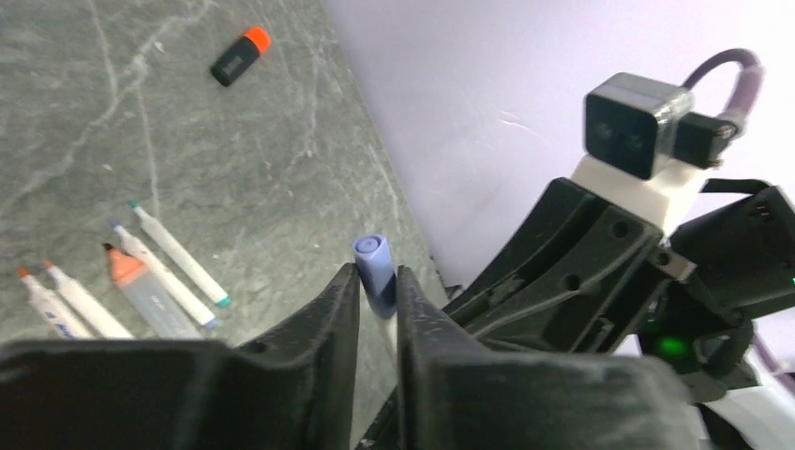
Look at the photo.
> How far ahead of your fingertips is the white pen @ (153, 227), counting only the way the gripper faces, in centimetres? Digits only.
11.7
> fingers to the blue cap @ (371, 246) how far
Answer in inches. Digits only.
0.8
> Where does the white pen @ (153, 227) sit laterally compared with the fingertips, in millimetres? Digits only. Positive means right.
-186
